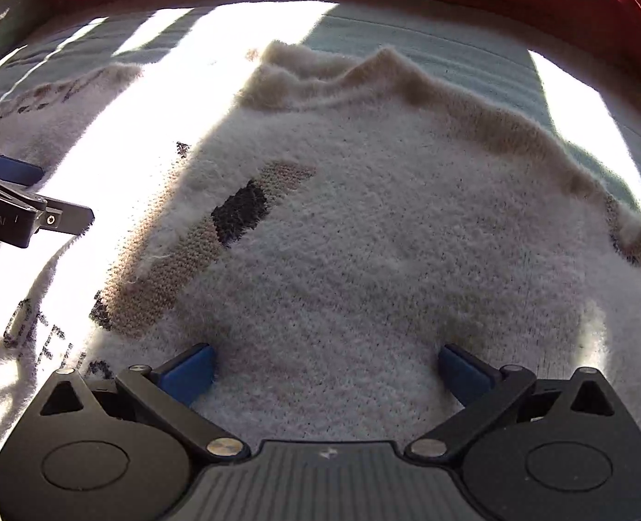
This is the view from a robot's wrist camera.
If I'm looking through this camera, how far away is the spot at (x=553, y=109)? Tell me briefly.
24.7 centimeters from the camera.
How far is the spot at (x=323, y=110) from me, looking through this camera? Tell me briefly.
Maybe 21.5 centimeters.
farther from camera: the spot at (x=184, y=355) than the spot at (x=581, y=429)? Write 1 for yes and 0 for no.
1
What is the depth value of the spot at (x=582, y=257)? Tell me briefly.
Roughly 15.3 centimeters from the viewpoint.
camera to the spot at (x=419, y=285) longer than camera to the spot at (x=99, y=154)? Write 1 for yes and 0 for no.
0
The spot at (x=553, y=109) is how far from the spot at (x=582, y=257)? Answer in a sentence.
The distance is about 18.4 centimeters.
